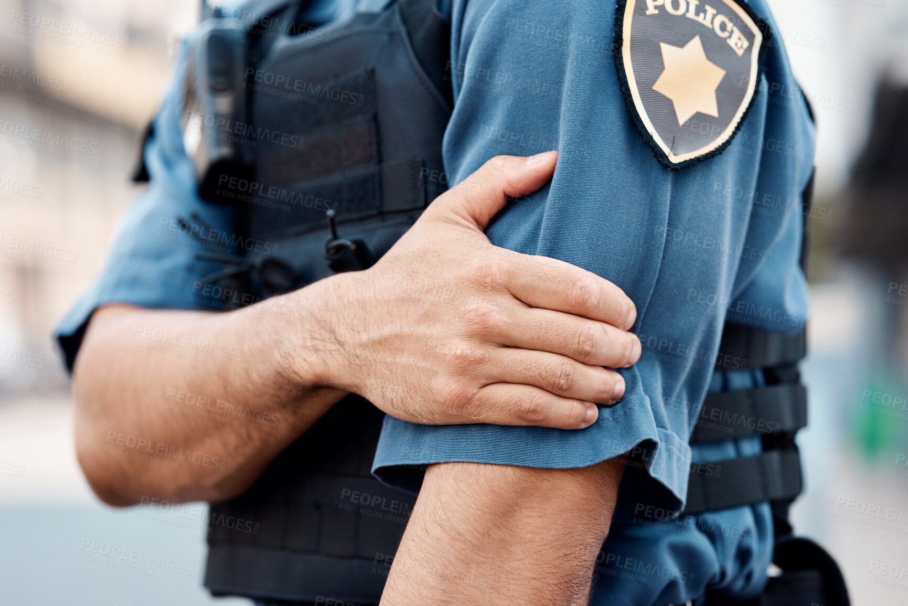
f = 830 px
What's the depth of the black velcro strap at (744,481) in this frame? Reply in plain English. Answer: The black velcro strap at (744,481) is at a depth of 64.7 centimetres.
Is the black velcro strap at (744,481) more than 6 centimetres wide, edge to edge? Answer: no
